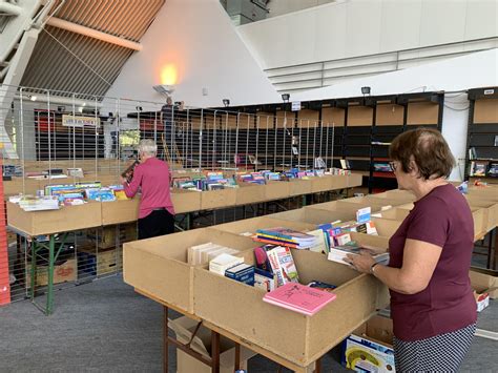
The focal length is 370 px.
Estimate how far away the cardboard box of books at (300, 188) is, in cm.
523.0
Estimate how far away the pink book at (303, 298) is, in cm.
116.8
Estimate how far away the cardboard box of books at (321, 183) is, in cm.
571.9
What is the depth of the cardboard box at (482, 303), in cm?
314.3
